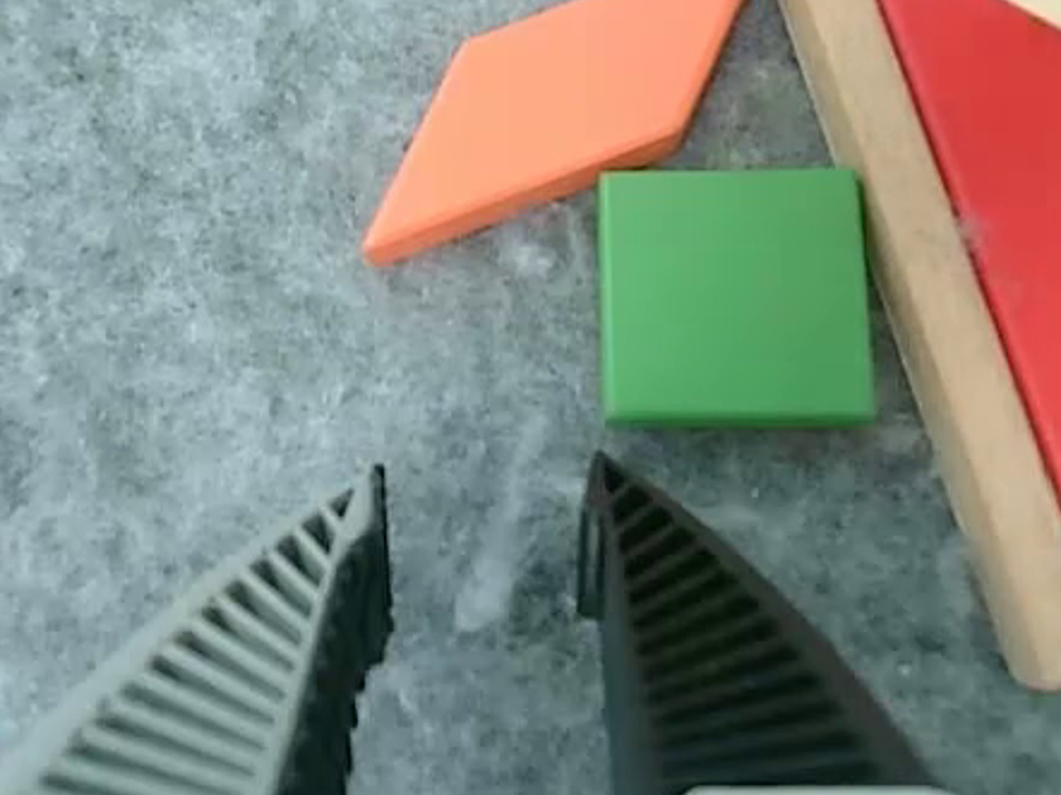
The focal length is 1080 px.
The segment joining the square wooden tray near column 922, row 267 and the orange parallelogram near column 570, row 97 has a length of 0.05 meters.
From where the picture was taken, the green square is about 0.15 meters away.
The physical width of the green square comes out to 0.04 meters.
